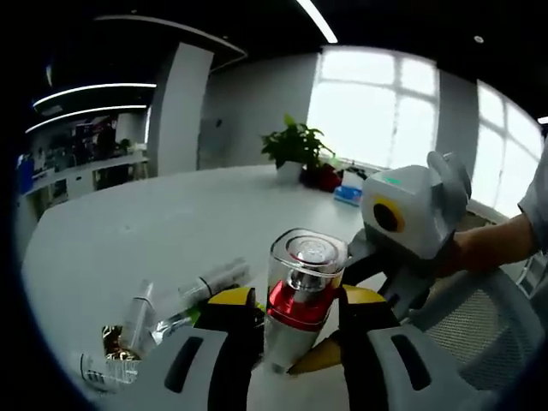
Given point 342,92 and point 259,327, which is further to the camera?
point 342,92

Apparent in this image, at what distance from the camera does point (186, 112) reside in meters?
2.005

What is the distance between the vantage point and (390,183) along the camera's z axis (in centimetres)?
10.3

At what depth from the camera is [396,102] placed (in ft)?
5.487

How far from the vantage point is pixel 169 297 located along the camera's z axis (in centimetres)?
20.1

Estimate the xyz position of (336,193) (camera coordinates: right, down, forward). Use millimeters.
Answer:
(200, -84, 810)

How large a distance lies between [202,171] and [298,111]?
175.3cm

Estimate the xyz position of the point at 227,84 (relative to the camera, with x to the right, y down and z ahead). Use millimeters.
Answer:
(-1171, -2300, 2544)

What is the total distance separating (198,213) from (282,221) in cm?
25.2

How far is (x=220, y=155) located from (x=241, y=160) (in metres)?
0.486

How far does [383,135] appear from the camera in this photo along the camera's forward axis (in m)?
1.890

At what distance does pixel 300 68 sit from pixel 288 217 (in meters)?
2.577

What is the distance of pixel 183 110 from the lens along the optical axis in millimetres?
1948

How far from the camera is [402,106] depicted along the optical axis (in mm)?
1657

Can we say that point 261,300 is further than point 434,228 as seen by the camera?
Yes

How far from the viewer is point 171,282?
22.8 cm

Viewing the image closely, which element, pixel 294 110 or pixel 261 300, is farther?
pixel 294 110
